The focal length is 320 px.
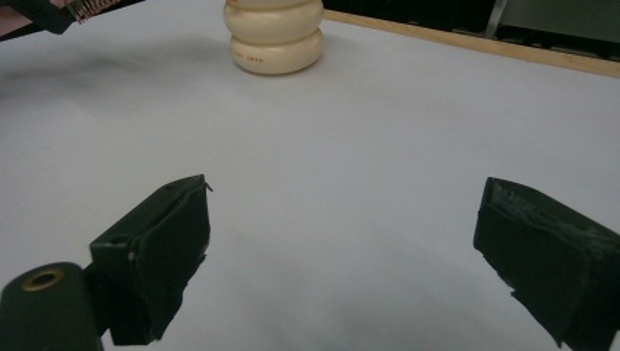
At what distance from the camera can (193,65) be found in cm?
36.2

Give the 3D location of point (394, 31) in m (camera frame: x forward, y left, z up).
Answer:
(0.459, -0.123, 0.208)

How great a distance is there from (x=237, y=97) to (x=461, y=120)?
201 mm

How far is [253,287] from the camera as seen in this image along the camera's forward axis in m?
0.16

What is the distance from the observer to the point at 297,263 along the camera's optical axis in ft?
0.57

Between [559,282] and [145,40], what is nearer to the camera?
[559,282]

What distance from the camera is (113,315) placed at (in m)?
0.06

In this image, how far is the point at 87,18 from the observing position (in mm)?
291

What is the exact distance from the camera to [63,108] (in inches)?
11.89

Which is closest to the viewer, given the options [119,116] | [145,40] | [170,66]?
[119,116]

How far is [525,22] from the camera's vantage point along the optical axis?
1.39 metres

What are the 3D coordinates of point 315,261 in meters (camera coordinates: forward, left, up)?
(0.174, -0.003, -0.047)

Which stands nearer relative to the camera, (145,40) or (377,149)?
(377,149)

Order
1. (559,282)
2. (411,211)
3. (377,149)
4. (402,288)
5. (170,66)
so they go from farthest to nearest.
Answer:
(170,66)
(377,149)
(411,211)
(402,288)
(559,282)

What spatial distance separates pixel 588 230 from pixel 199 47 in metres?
0.42

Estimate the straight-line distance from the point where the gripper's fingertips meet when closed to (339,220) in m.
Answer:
0.08

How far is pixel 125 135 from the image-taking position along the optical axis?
266 millimetres

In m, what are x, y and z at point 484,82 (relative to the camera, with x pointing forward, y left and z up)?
(0.305, -0.169, 0.089)

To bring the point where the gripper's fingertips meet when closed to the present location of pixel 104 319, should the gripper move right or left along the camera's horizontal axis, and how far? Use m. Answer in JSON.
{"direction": "left", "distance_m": 0.050}

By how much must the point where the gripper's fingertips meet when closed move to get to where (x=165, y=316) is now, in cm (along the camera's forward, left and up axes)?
(-4.4, 4.0, -2.4)

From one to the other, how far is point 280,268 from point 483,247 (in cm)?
11.0

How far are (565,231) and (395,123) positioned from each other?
207mm

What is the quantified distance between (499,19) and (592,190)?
157.2 centimetres

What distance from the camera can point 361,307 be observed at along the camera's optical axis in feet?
0.51

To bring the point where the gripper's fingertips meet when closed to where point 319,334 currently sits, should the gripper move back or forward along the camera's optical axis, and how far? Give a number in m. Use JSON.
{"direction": "forward", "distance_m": 0.034}

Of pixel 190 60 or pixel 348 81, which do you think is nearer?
pixel 348 81

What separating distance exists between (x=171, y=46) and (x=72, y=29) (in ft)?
0.64
